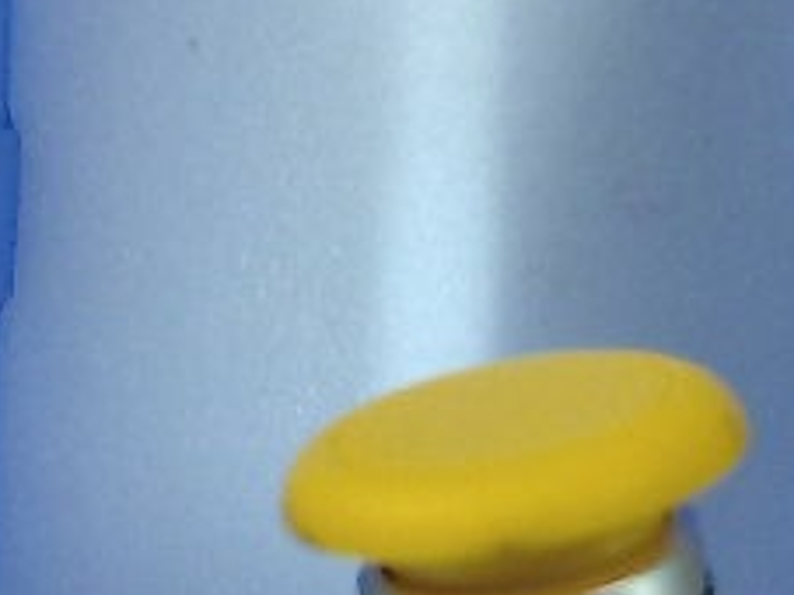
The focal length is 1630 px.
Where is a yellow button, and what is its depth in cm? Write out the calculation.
Location: (515, 481)
Edge pixels: (303, 536), (748, 425)
Apparent size = √((748 - 303)² + (536 - 425)²) = 459 px
Physical size ≈ 4.2 cm
Distance = focal length × physical size / apparent size = 1630 × 4.2 / 459 = 14.9 cm
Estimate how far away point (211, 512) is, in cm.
32.3
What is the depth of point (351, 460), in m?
0.146
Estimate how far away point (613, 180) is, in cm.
32.3
